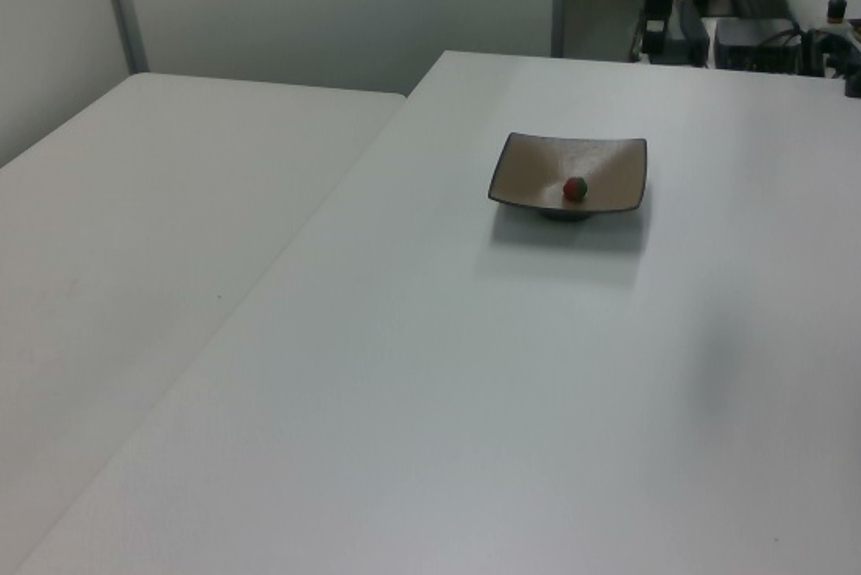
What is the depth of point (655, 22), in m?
0.98
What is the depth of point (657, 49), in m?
0.99
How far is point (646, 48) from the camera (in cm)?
99.4
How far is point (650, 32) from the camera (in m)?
0.98
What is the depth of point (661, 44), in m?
0.99
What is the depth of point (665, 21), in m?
0.98
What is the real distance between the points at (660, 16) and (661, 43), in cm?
4.0
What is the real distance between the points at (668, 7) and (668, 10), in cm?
0.3
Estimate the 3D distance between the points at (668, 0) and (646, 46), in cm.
5.7
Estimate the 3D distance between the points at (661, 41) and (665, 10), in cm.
4.6
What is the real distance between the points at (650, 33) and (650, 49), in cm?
1.7
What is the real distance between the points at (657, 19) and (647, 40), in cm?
2.4
